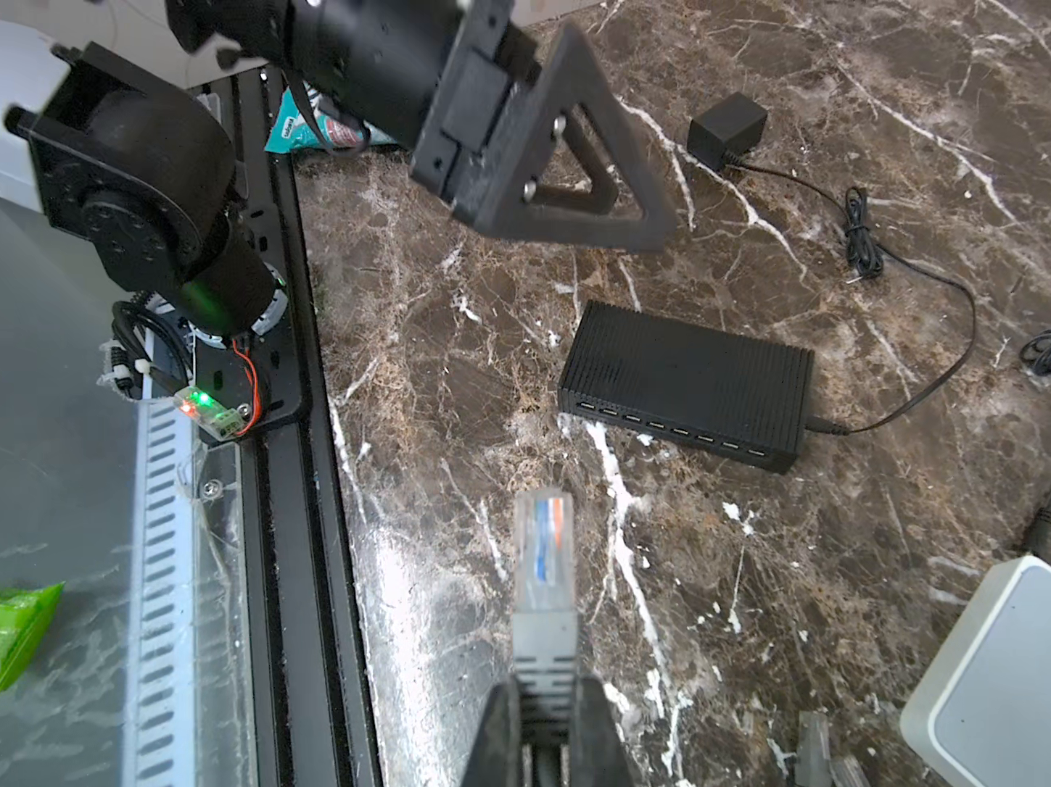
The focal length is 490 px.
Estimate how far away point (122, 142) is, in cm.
22.9
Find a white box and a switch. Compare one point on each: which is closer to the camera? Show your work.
White box: pixel (1049, 707), depth ≈ 21.0 cm
Switch: pixel (684, 381), depth ≈ 28.6 cm
Depths: 21.0 < 28.6
Answer: white box
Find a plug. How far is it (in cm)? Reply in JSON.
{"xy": [542, 549], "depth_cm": 9.8}
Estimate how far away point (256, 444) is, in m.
0.324
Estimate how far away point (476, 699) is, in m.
0.252
